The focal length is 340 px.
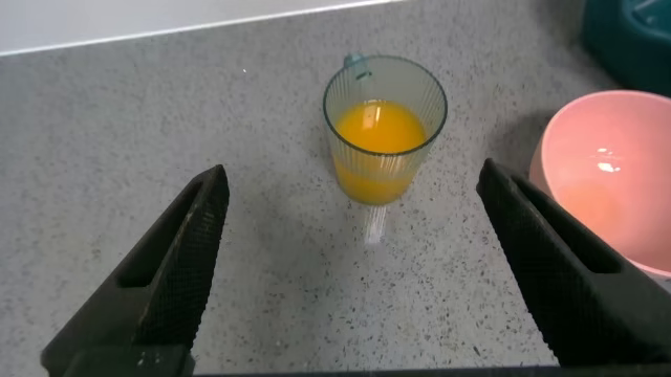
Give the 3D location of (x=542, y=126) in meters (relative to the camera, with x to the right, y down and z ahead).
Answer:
(0.216, -0.062, 0.340)

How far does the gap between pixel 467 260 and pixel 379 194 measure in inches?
3.77

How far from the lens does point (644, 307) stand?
0.228 feet

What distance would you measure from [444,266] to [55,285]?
0.343 meters

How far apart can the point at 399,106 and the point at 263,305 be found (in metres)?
0.198

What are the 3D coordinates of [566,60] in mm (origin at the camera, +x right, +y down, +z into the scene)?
(263, -141, 371)

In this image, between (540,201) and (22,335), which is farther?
(22,335)

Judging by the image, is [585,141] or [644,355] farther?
[585,141]

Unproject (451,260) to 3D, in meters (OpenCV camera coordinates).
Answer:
(0.105, 0.063, 0.290)

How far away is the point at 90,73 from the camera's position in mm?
402

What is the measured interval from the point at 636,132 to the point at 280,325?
1.102 ft

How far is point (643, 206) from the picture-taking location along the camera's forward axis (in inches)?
11.07

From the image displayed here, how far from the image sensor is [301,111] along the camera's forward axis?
0.363 meters

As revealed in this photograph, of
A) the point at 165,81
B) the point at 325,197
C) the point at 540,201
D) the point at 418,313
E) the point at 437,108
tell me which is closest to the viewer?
the point at 540,201

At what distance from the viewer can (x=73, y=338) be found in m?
0.066

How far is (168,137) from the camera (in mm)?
358

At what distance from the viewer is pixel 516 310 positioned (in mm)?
271

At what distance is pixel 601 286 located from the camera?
0.074 meters

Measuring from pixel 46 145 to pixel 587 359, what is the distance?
1.543 ft

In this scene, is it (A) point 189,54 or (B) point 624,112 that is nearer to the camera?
(B) point 624,112

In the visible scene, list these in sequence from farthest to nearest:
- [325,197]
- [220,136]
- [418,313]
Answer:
[220,136] → [325,197] → [418,313]

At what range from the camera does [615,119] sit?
28.0 cm

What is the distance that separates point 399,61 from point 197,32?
0.971 ft
